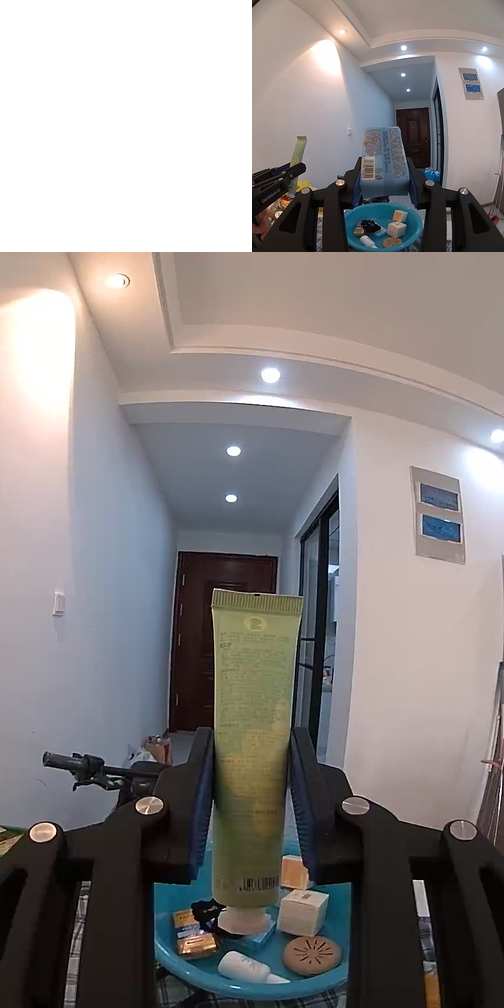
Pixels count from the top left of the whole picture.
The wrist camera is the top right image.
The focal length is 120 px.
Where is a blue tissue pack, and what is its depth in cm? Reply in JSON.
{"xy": [384, 164], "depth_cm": 9.5}
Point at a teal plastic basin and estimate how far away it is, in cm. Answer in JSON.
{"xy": [412, 215], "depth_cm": 42.6}
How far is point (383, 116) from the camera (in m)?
2.906
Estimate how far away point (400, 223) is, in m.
0.401
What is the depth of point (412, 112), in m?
4.136
